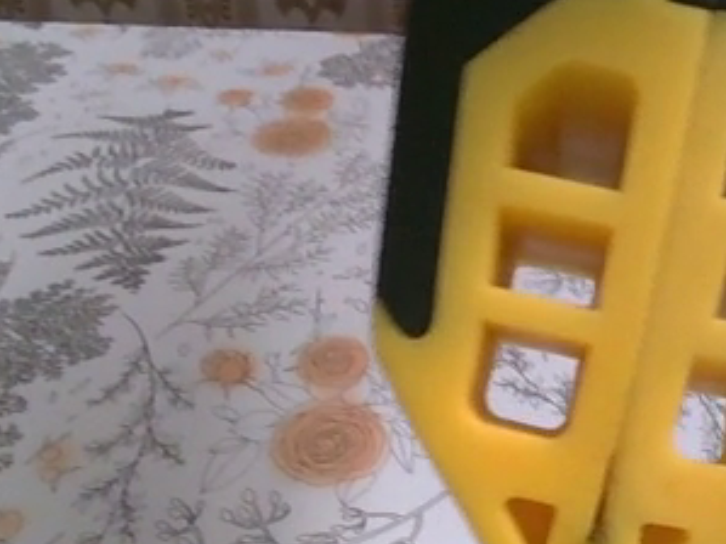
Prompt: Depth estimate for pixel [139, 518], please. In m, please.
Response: I'd say 0.308 metres.

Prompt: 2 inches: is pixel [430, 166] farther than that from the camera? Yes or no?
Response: yes

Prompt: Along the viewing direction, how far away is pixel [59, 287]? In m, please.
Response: It's 0.410 metres away.

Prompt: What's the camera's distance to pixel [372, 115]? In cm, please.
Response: Close to 52.0 centimetres.

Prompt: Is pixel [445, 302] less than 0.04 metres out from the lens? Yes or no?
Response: no

